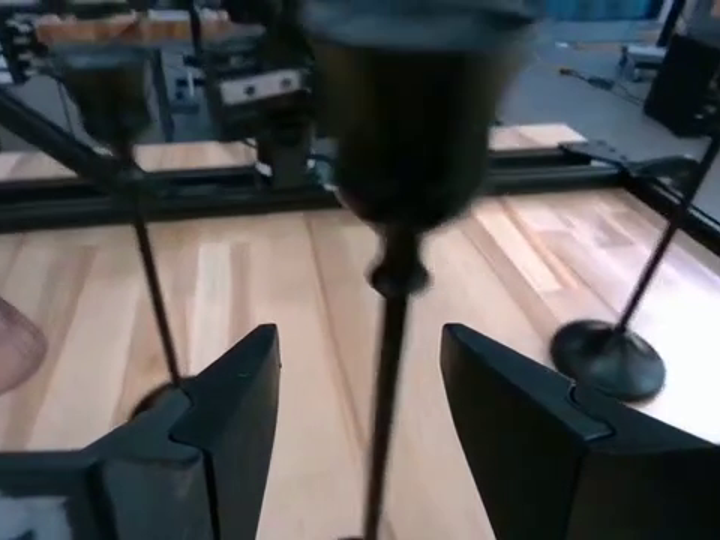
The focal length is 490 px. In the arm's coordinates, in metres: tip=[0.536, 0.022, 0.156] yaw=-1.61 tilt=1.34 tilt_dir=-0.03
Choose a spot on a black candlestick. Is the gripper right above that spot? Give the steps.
Black candlestick: pixel (395, 179)
Spot straight below the gripper: (369, 480)
Offset right in the image ~ 0.001 m
Offset up in the image ~ -0.017 m (as if seen from straight overhead; perspective puts the point's pixel above the landing spot)
Image right, in the arm's axes = (cos(yaw), sin(yaw)) = (cos(-1.61), sin(-1.61)) = (-0.039, -0.999)
Image up, in the arm's axes = (-sin(yaw), cos(yaw)) = (0.999, -0.039)
Move = offset right * image right + offset up * image up = 0.001 * (-0.039, -0.999) + (-0.017) * (0.999, -0.039) = (-0.017, 0.000) m
New position = tip + move = (0.536, 0.022) + (-0.017, 0.000) = (0.519, 0.022) m
Length of the move = sqrt((-0.017)**2 + 0.000**2) = 0.017 m
Lined up (within 0.02 m)? 0.017 < 0.02, so yes
